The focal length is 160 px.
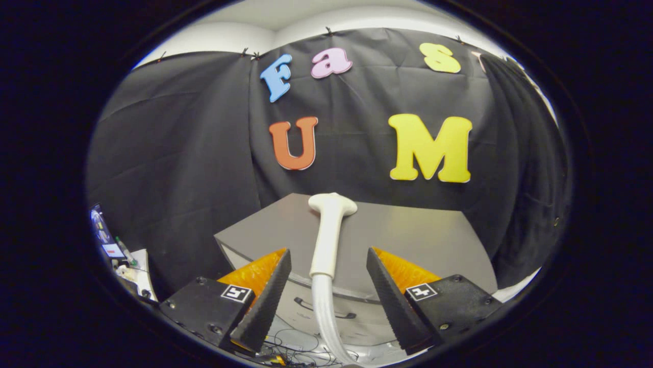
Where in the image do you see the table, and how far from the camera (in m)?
(418, 240), 0.262 m

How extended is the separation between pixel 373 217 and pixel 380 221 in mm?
24

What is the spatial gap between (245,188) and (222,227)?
30.4 centimetres

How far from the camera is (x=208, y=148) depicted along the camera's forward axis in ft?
2.19

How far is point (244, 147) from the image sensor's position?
2.897 ft

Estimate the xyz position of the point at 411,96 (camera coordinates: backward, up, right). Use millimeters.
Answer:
(-531, 441, 345)

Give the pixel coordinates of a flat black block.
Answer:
(206,308)

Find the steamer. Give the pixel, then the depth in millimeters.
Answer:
(326, 240), 229 millimeters

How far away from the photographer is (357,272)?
201mm

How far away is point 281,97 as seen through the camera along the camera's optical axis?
0.78 m

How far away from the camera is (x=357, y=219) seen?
365mm

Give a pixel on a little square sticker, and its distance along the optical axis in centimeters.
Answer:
[235, 293], 6.1 centimeters

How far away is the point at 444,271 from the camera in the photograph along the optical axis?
0.560 ft

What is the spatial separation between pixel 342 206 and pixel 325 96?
0.64 meters

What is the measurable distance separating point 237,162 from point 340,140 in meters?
0.61

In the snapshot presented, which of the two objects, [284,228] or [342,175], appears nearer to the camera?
[284,228]

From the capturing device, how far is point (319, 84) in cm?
66.3

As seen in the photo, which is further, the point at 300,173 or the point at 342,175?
the point at 300,173

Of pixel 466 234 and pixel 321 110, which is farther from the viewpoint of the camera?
pixel 321 110

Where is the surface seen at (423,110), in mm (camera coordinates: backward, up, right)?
(-534, 371, 390)

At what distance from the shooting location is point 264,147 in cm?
87.0
